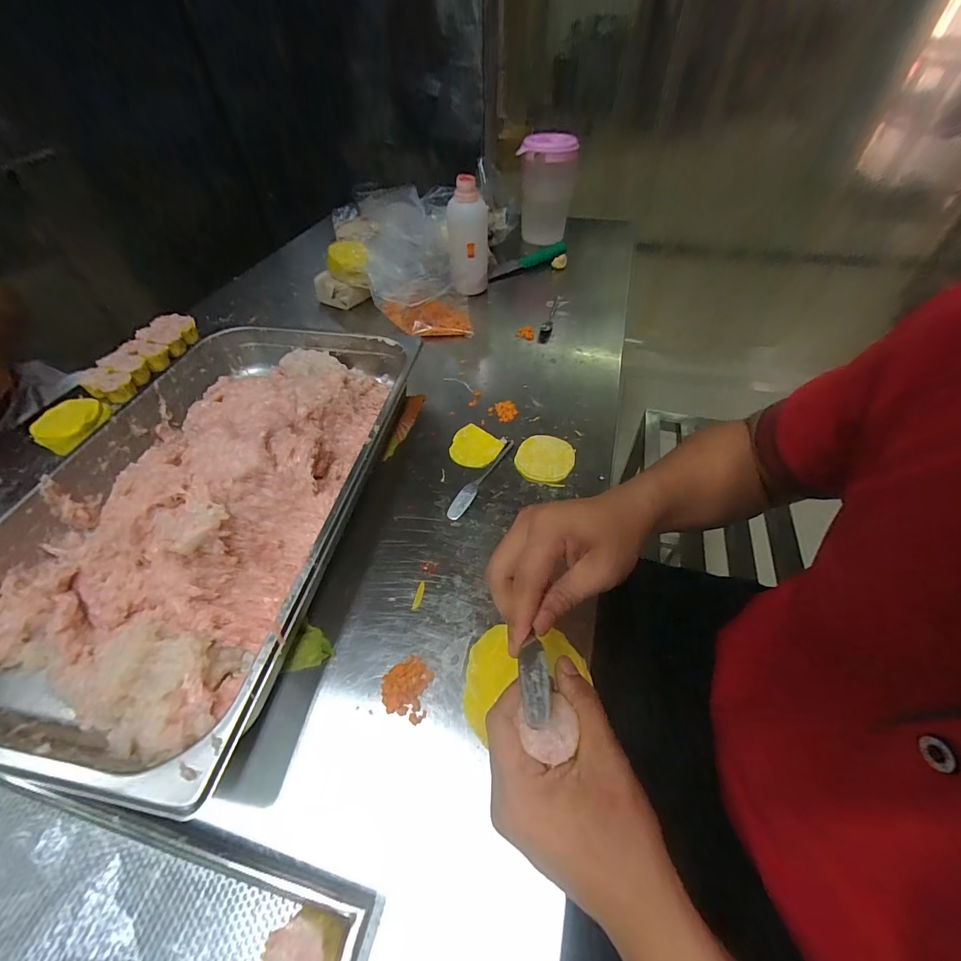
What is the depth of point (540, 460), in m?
0.506
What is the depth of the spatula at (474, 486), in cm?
48.8
